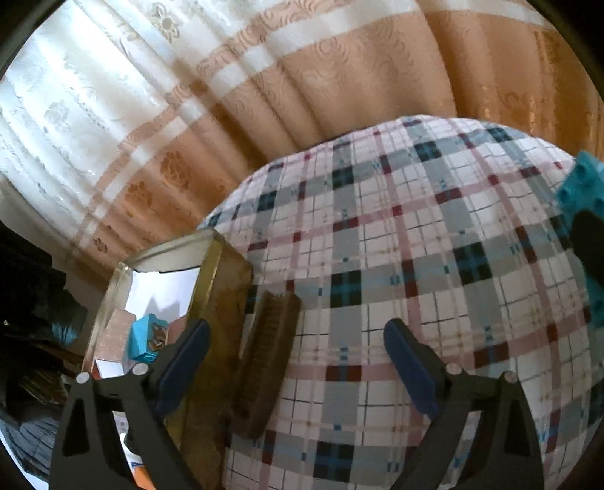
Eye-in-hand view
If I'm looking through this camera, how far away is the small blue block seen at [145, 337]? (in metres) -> Its depth is about 0.160 metres.
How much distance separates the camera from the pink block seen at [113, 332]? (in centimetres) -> The pink block seen at [113, 332] sits about 15.7 centimetres away.
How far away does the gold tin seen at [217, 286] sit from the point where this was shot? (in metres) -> That's 0.156 metres.
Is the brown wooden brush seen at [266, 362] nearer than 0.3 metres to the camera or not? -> yes
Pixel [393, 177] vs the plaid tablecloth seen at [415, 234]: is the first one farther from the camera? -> yes
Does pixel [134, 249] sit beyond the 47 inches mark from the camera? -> no
